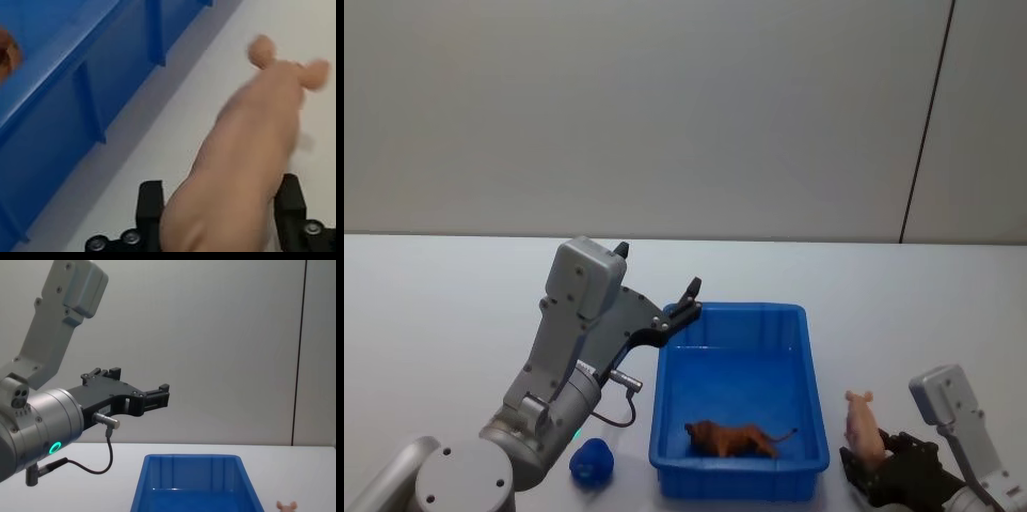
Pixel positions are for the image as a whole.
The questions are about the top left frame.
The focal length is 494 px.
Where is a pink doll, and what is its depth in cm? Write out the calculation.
Position in the image: (238, 145)
Edge pixels: (197, 156), (278, 186)
Size in the image = √((278 − 197)² + (186 − 156)²) = 86 px
True size ≈ 2.9 cm
Depth = focal length × true size / size in the image = 494 × 2.9 / 86 = 16.7 cm
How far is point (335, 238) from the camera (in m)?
0.14
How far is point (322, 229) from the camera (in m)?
0.15
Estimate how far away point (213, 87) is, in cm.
22.4
